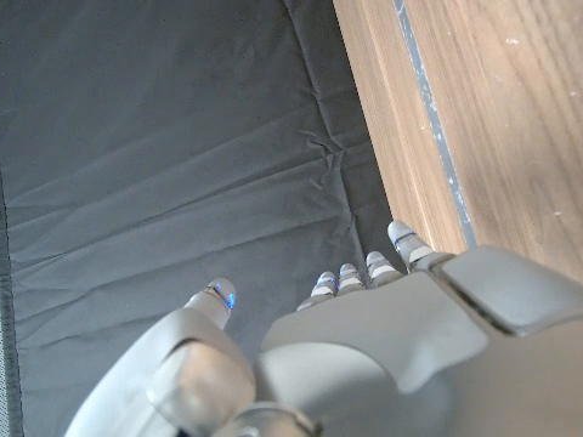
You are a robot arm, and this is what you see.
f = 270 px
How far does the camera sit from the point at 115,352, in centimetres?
55.9

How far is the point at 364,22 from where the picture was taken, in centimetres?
36.6

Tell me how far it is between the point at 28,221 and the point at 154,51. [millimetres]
455

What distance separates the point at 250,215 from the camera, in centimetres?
53.5

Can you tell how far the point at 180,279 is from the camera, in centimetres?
55.0

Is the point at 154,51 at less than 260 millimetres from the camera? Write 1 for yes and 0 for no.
0

